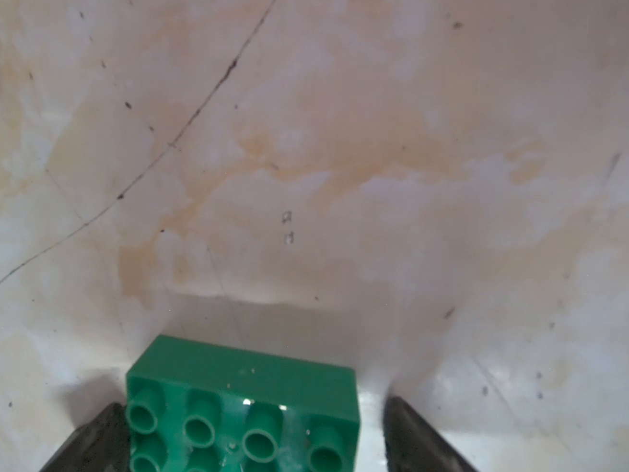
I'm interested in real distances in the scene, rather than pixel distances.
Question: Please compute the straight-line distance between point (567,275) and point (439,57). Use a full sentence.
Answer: Point (567,275) and point (439,57) are 58 mm apart.

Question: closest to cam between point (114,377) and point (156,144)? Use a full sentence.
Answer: Of the two, point (114,377) and point (156,144), the one nearest the camera is point (156,144).

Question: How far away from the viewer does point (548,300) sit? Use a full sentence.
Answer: Along the camera's viewing axis, point (548,300) is 93 mm out.

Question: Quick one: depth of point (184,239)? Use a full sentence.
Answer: From where the picture was taken, point (184,239) is about 93 mm away.

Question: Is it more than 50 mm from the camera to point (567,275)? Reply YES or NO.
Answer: YES.

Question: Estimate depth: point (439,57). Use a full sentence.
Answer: The depth of point (439,57) is 80 mm.

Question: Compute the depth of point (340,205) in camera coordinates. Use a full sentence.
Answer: The camera's distance to point (340,205) comes out to 89 mm.

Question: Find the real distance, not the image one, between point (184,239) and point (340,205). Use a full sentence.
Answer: Measured point to point, point (184,239) and point (340,205) are 47 mm apart.

